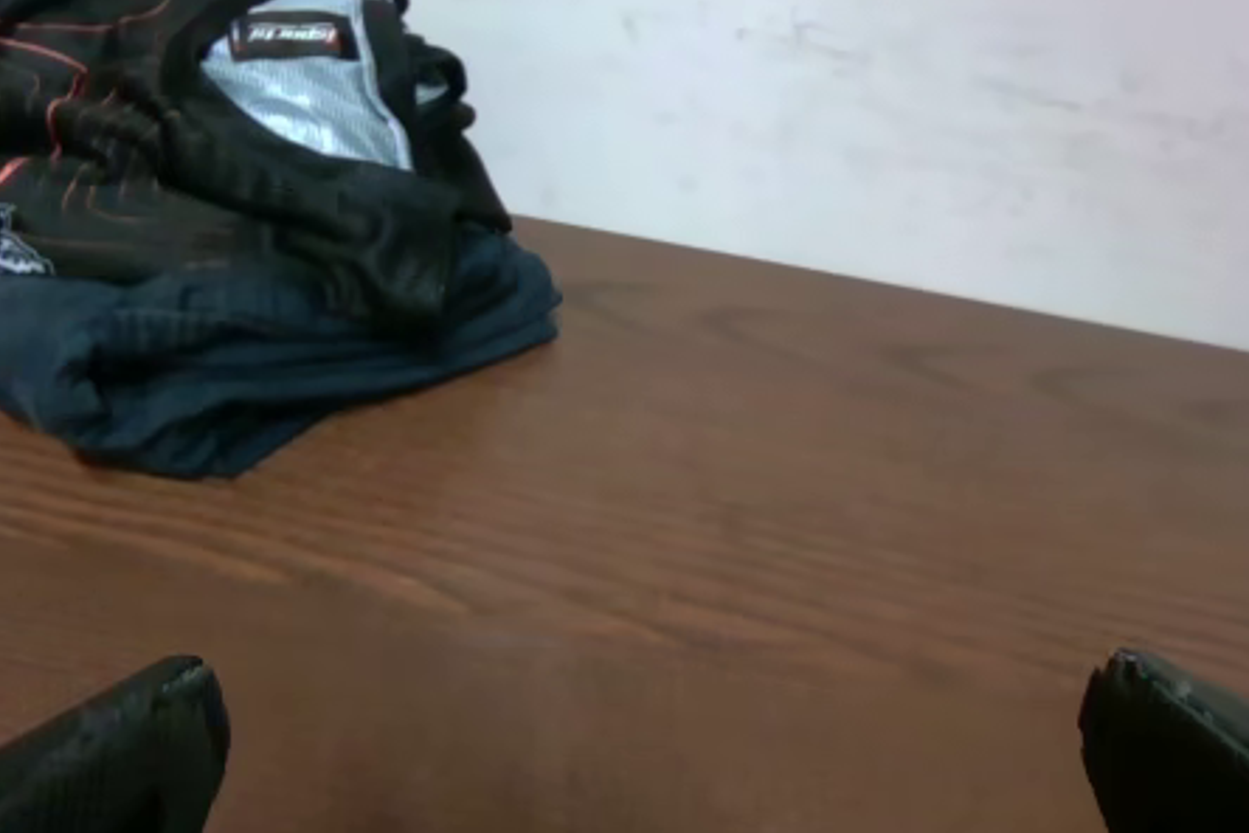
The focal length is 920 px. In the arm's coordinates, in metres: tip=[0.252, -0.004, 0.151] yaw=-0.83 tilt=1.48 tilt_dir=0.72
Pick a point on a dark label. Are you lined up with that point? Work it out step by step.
Dark label: pixel (274, 35)
Spot straight below the gripper: below the picture
Gap right in the picture ≈ -0.165 m
Gap up in the picture ≈ 0.353 m
Picture right, in the arm's axes = (cos(yaw), sin(yaw)) = (cos(-0.83), sin(-0.83)) = (0.675, -0.738)
Picture up, in the arm's axes = (-sin(yaw), cos(yaw)) = (0.738, 0.675)
Move = gap right × picture right + gap up × picture up = -0.165 × (0.675, -0.738) + 0.353 × (0.738, 0.675) = (0.149, 0.360) m
New position = tip + move = (0.252, -0.004) + (0.149, 0.360) = (0.401, 0.356) m
Length of the move = √(0.149² + 0.360²) = 0.390 m
Lined up (within 0.02 m)? 0.390 ≥ 0.02, so no
